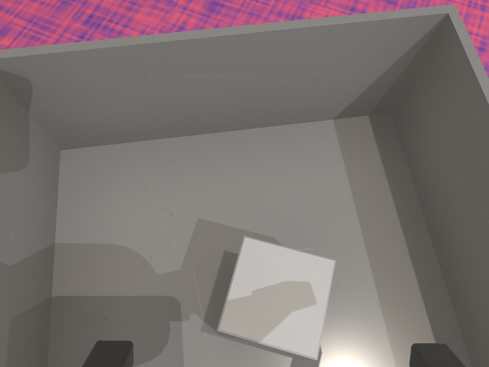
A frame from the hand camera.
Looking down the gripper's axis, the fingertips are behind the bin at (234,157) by 12.3 centimeters.
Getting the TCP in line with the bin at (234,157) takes 1.1 centimeters left and 3.4 centimeters up.
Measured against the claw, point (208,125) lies left.
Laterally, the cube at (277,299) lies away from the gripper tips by 0.6 centimeters right.
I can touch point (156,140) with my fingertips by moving 5.3 centimeters left, 4.3 centimeters up and 13.0 centimeters forward.
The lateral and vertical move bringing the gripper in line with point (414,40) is 6.8 centimeters right and 8.9 centimeters up.
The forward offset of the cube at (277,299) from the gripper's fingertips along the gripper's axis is 4.7 centimeters.
